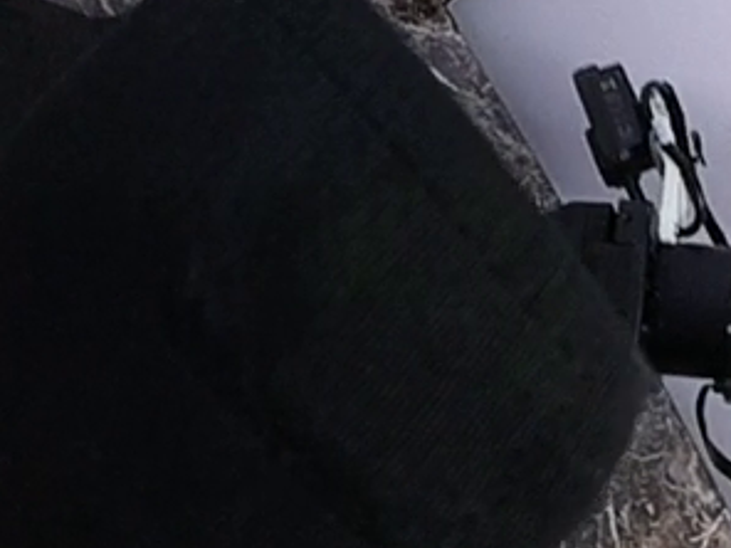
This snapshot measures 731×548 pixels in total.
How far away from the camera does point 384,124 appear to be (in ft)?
0.223

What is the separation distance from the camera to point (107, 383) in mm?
67

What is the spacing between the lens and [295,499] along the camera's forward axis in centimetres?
6.7

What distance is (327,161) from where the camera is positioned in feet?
0.222

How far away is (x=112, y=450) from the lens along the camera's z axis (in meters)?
0.067

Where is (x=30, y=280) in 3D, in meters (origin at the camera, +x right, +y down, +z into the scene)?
(-0.028, 0.000, 0.066)

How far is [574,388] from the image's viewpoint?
2.70 inches

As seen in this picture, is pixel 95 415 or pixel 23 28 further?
pixel 23 28

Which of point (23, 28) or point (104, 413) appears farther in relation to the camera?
point (23, 28)

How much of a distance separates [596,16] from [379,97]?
63.8 cm

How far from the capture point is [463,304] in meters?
0.068

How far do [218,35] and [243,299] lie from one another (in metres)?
0.021

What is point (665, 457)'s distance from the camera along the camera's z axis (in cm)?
54.7

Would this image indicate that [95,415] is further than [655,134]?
No

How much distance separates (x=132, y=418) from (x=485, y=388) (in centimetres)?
2.9

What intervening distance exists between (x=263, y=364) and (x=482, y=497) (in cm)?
2.1

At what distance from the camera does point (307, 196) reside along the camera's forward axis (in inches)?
2.65

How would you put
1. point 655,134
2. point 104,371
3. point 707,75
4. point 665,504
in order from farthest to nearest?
1. point 707,75
2. point 665,504
3. point 655,134
4. point 104,371

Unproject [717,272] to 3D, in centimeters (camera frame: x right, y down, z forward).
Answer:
(13.6, -0.1, 30.9)

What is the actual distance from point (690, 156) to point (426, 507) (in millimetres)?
342

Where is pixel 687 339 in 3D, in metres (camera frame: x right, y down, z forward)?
(0.124, 0.025, 0.310)

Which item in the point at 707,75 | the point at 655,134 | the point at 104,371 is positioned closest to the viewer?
the point at 104,371
